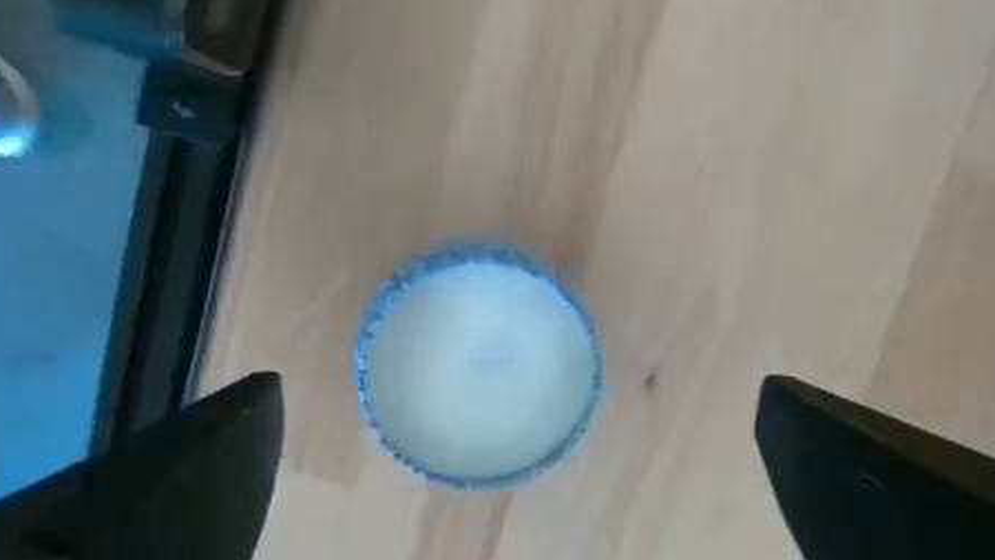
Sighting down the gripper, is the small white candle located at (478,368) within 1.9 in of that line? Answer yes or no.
yes
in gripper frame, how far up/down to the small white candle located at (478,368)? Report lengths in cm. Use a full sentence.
The up/down move of the end effector in its own frame that lines it up with the small white candle located at (478,368) is 2.5 cm down.
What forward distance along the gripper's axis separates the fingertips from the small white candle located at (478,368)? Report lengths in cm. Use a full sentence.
Along the tool axis, the small white candle located at (478,368) sits beyond the tool tip by 6.2 cm.
